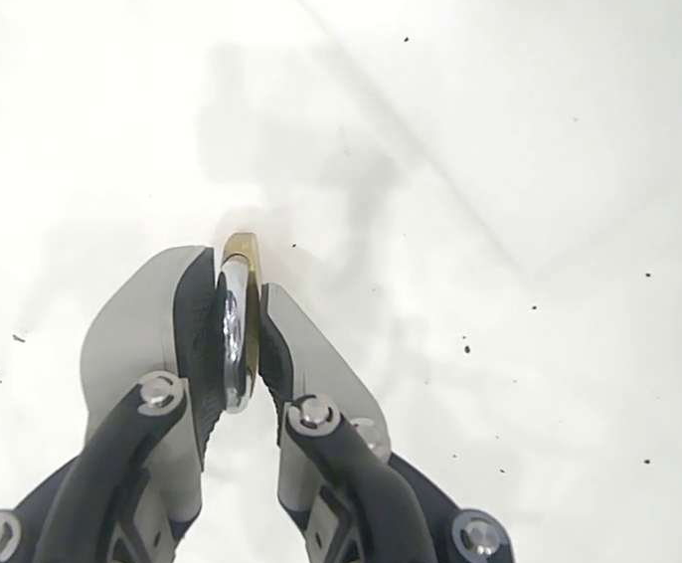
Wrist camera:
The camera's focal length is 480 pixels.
(1) Judging by depth only, is the spot at (x=112, y=269) nearer to the viewer than the spot at (x=674, y=387)? (yes/no)
Solution: Yes
(2) closer one? the spot at (x=652, y=199) / the spot at (x=202, y=112)
Solution: spot at (x=202, y=112)
(3) Tell me how far into the scene the spot at (x=586, y=466) sits, measured from the camera. Use centimetres. A rough figure will do.
Solution: 20
